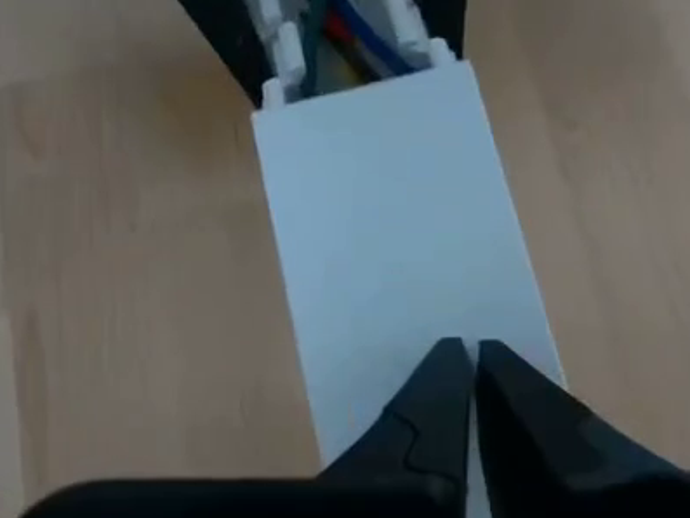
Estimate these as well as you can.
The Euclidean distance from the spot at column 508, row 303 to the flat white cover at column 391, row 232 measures 27 mm.
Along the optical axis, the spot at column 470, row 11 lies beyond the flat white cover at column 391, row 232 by 77 mm.
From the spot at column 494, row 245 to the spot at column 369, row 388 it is 37 mm.
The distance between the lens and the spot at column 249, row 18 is 141 mm.
